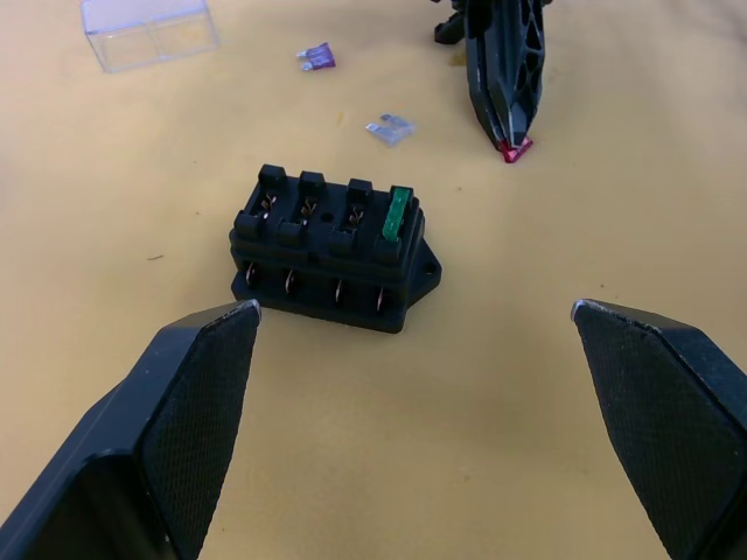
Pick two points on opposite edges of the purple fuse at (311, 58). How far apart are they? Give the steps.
Actual size: about 2.0 cm
Endpoints: (300, 62), (333, 53)
Apparent size = sqrt((333 - 300)^2 + (62 - 53)^2) = 34 px
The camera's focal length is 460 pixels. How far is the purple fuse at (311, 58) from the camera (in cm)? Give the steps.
Depth = focal length * actual size / apparent size = 460 * 2.0 / 34 = 27.1 cm
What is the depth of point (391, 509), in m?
0.134
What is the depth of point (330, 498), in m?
0.135
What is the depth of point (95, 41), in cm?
23.2
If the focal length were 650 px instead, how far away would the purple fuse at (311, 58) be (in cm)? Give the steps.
Depth = focal length * actual size / apparent size = 650 * 2.0 / 34 = 38.2 cm
